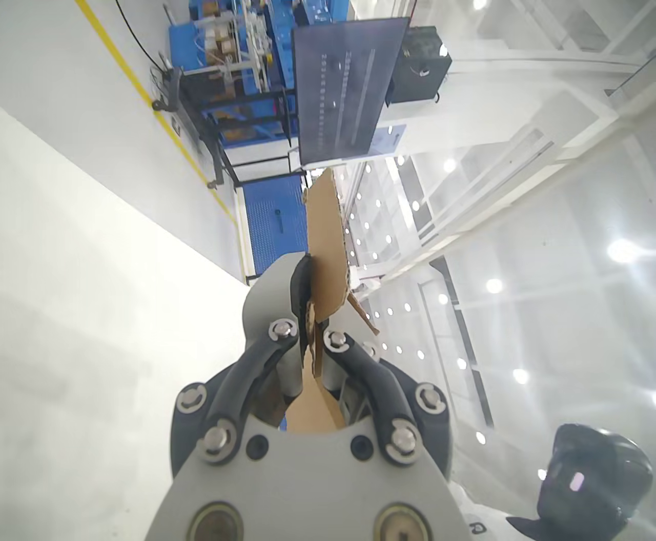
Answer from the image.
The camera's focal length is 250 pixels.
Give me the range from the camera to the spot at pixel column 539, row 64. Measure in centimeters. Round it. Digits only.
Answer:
234
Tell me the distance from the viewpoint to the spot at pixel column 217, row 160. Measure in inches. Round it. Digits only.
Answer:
98
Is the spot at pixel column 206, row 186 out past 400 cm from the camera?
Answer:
No.
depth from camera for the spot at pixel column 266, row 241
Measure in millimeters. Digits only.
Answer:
3682
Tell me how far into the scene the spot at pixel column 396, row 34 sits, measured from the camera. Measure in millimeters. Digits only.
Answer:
1691
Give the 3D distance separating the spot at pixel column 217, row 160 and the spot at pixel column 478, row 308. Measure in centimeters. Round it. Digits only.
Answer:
482
